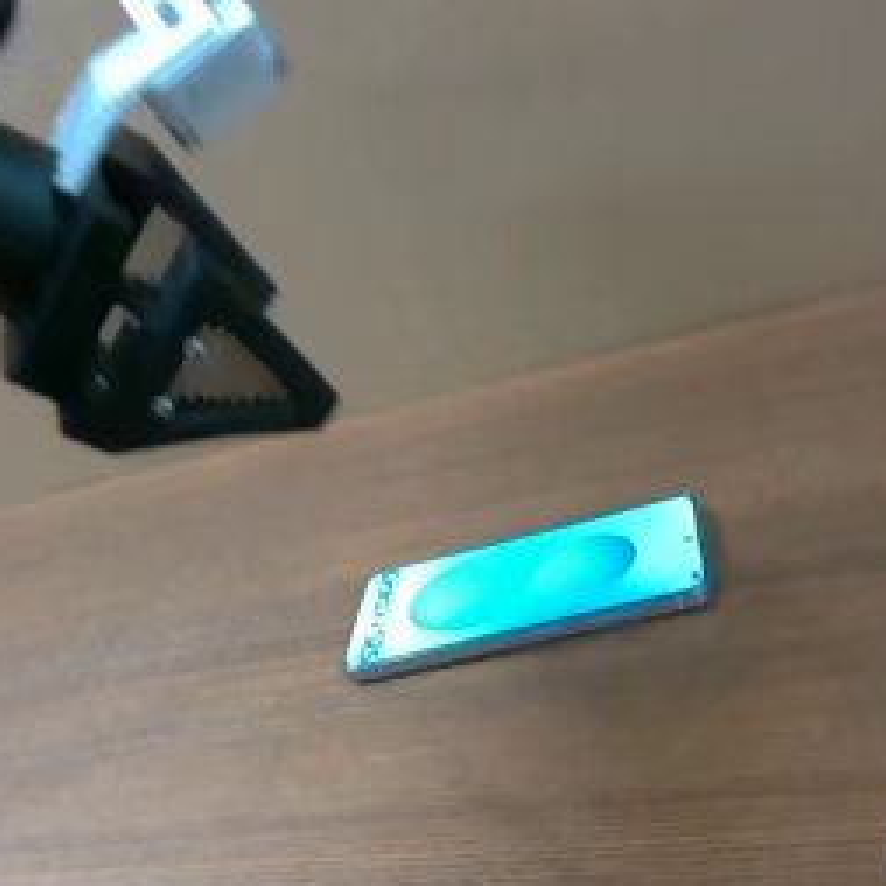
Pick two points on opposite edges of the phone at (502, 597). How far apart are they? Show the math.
Real size: about 14.4 cm
Edge pixels: (350, 636), (700, 548)
Size in pixels = sqrt((700 - 350)^2 + (636 - 548)^2) = 361 px
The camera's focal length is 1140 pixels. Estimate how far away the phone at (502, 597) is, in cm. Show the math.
Depth = focal length * real size / size in pixels = 1140 * 14.4 / 361 = 45.5 cm
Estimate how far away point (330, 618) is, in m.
0.50
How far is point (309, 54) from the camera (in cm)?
58.6
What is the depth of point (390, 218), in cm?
62.0
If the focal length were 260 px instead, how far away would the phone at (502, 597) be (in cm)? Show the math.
Depth = focal length * real size / size in pixels = 260 * 14.4 / 361 = 10.4 cm
